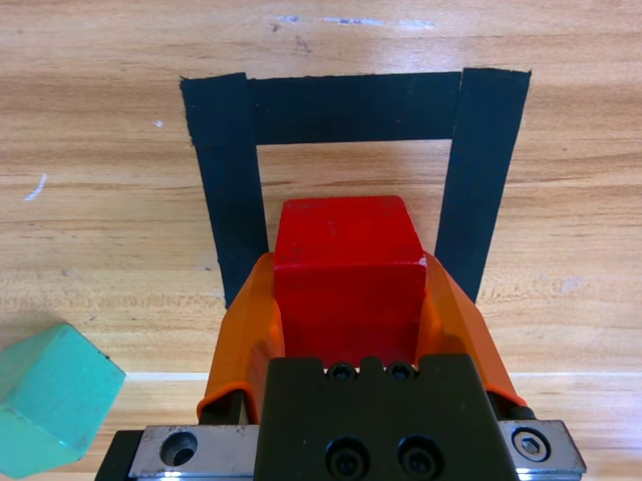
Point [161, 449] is eight centimetres above the work surface.
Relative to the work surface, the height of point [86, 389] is two centimetres.
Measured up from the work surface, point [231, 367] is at six centimetres.
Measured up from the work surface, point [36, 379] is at three centimetres.
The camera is twelve centimetres above the work surface.
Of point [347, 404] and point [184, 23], point [347, 404] is higher.
